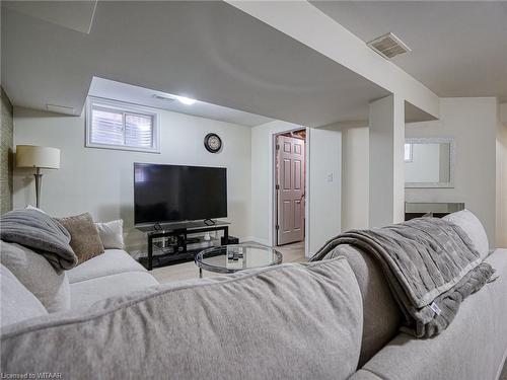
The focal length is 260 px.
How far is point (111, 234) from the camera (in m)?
2.496
